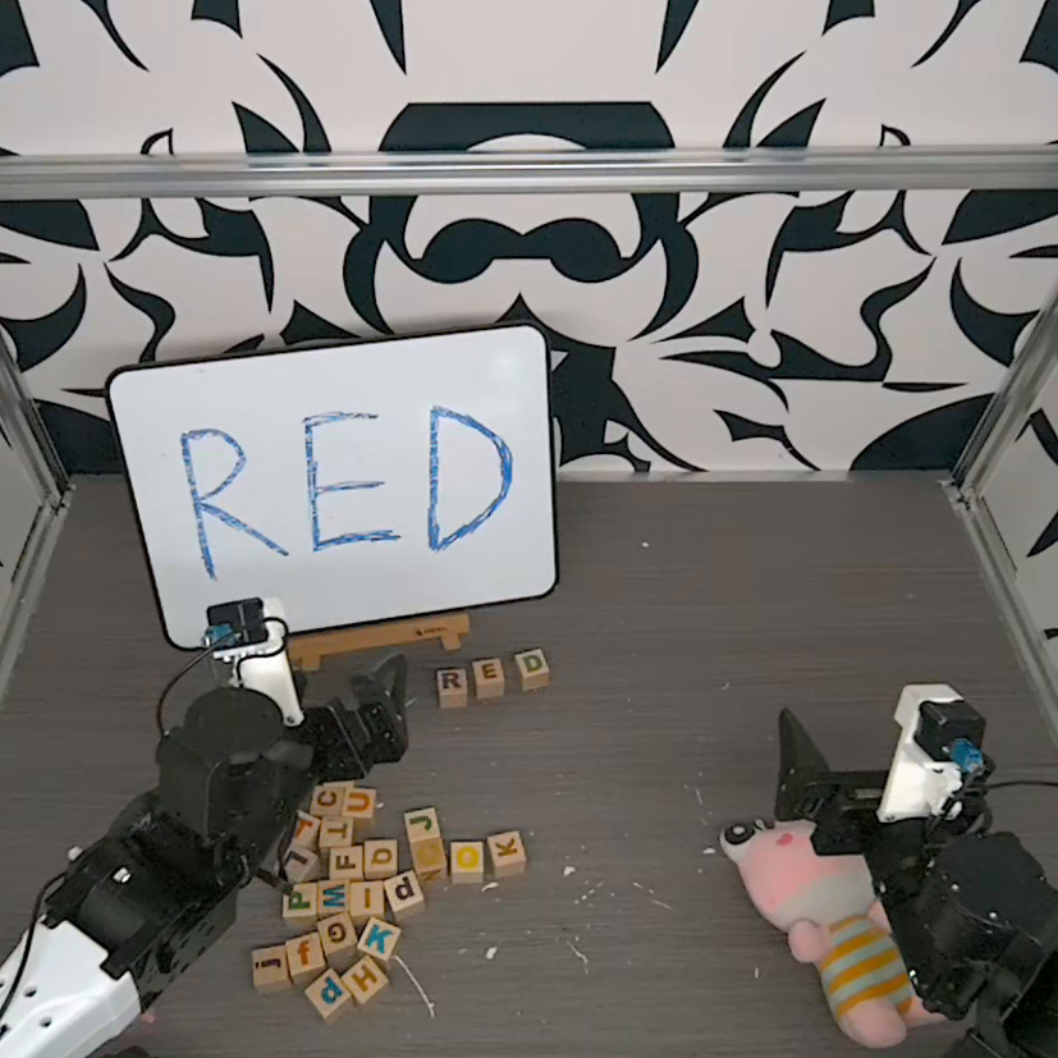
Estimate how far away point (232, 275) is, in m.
1.05
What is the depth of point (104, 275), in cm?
104.6
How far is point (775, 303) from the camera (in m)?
1.09
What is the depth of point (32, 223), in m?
1.00
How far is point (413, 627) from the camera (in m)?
1.02
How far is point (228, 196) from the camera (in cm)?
98.0
